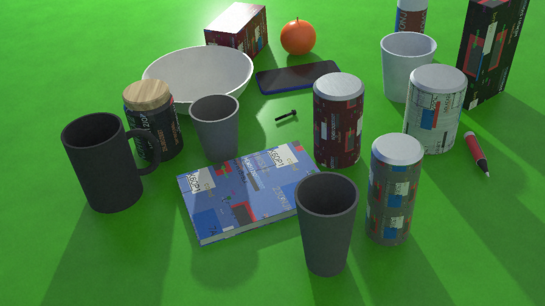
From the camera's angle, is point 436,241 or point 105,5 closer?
point 436,241

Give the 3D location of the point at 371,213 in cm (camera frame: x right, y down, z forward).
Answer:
(11.2, 6.8, 54.4)

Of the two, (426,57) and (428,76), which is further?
(426,57)

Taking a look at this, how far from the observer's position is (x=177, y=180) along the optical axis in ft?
2.160

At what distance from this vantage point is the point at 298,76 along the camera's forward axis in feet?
2.814

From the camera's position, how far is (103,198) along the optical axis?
61.8 cm

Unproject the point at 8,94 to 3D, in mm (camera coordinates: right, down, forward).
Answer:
(-487, -108, 889)

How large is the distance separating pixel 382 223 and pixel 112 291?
12.27 inches

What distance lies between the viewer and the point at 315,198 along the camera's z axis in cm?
52.6

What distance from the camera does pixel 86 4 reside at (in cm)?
120.1

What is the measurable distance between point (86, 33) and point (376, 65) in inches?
25.32

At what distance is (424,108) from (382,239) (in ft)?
0.635

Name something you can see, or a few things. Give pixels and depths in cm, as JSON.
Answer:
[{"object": "jar", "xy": [153, 117], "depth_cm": 65.3}, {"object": "box", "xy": [239, 28], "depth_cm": 85.7}, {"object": "phone", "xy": [293, 77], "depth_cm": 85.6}, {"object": "cup", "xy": [403, 65], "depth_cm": 73.4}]

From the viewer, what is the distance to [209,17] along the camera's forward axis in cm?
109.3

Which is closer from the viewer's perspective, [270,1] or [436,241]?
[436,241]

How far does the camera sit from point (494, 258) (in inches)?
21.40

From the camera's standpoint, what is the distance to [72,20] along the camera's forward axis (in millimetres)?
1131

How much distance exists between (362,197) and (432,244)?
0.350 ft
